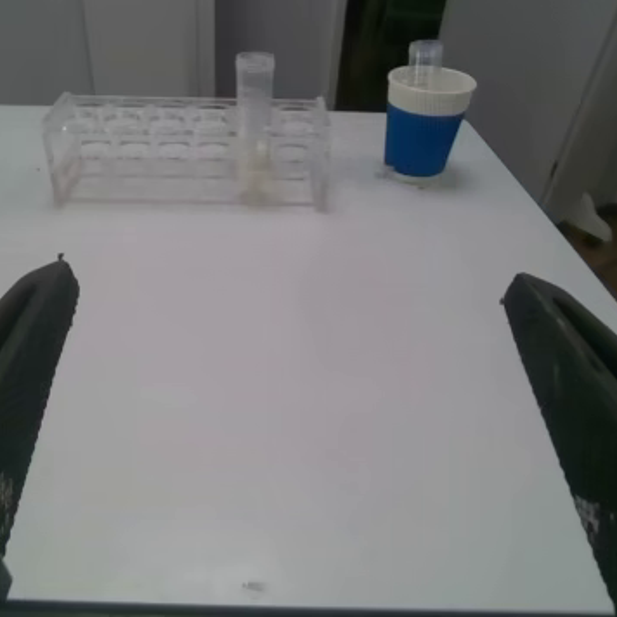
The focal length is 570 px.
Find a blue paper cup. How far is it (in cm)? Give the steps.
Pixel: (430, 94)
Edges: (427, 178), (432, 70)
Span in pixels = √((432 − 427)² + (178 − 70)²) = 108 px
Actual span ≈ 9.8 cm
Distance = focal length × actual span ÷ span in pixels = 570 × 9.8 ÷ 108 = 51.7 cm
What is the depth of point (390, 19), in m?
2.477
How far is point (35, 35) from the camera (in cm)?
131.5
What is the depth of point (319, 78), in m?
1.210
